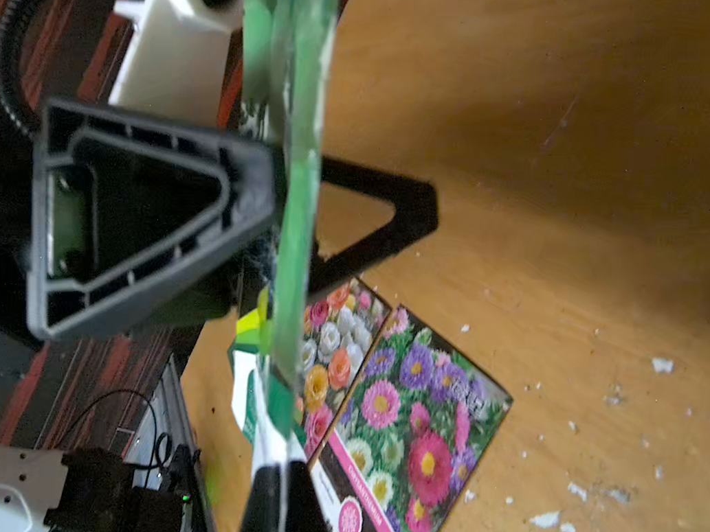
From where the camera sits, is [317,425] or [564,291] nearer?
[564,291]

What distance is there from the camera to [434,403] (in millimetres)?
307

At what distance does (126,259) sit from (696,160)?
251 millimetres

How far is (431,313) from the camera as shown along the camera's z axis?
334 millimetres

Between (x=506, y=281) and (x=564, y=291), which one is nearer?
(x=564, y=291)

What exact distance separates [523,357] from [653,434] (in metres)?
0.064

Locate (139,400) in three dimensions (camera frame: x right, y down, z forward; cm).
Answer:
(-37.3, 21.8, 76.1)

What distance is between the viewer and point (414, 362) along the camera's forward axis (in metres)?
0.328

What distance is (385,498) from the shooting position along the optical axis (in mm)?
310

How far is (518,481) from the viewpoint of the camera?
0.252 metres

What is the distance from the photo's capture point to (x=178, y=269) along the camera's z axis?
117 mm

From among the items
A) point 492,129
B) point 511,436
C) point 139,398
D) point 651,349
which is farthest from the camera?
point 139,398

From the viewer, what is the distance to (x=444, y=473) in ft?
0.925

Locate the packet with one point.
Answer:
(303,103)

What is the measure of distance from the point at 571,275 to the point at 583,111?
0.095m

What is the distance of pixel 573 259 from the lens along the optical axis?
270 millimetres

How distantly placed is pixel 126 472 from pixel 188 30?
0.446 metres

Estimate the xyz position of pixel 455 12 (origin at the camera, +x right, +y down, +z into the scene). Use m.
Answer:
(0.090, -0.221, 0.438)
